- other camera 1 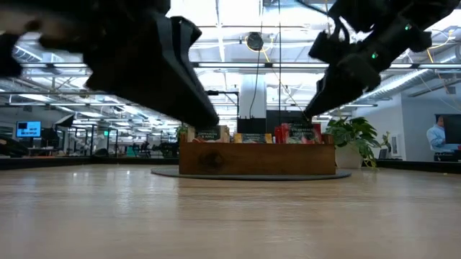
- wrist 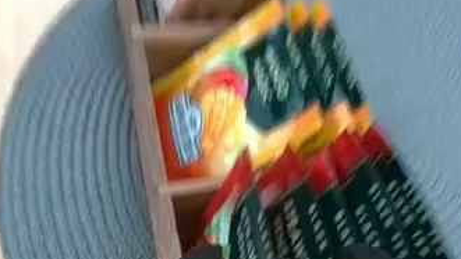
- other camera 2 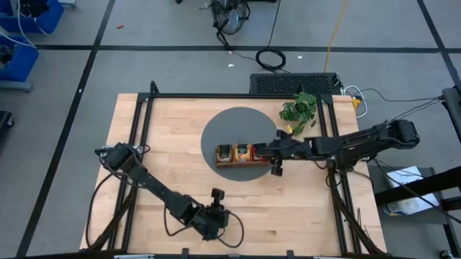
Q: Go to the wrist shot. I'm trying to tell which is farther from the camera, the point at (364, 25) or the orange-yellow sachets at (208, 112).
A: As for the point at (364, 25) and the orange-yellow sachets at (208, 112), the farther away is the point at (364, 25).
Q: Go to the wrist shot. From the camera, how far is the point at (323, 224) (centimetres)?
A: The distance from the camera to the point at (323, 224) is 13.4 centimeters.
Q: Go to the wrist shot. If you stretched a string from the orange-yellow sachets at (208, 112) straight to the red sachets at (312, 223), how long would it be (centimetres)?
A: The estimated distance from the red sachets at (312, 223) to the orange-yellow sachets at (208, 112) is 6.7 centimeters.
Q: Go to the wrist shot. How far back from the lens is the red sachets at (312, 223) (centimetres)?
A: The red sachets at (312, 223) has a depth from the camera of 13.5 centimeters.
